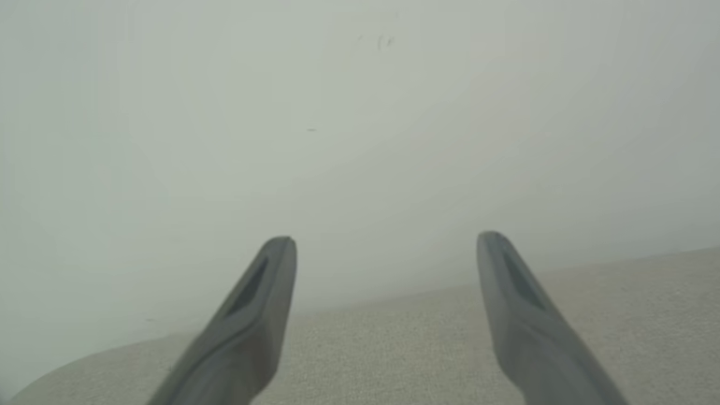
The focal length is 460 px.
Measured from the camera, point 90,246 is 641 mm away.
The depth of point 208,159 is 598 mm.
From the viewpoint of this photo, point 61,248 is 642 mm away.
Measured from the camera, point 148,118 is 582 mm away.
